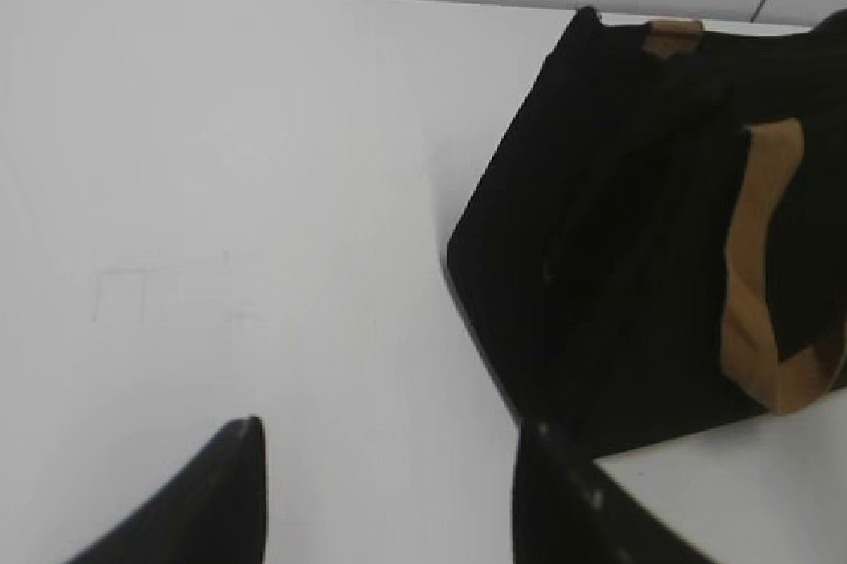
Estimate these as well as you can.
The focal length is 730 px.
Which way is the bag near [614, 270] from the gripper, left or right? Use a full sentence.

With respect to the fingers, the bag near [614, 270] is located on the right.

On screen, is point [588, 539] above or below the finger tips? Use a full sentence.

Point [588, 539] appears below the finger tips in the photo.

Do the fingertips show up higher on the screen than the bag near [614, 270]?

No.

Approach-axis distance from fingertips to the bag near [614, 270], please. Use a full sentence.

Looking down the gripper's axis, the fingertips are behind the bag near [614, 270] by 0.216 metres.

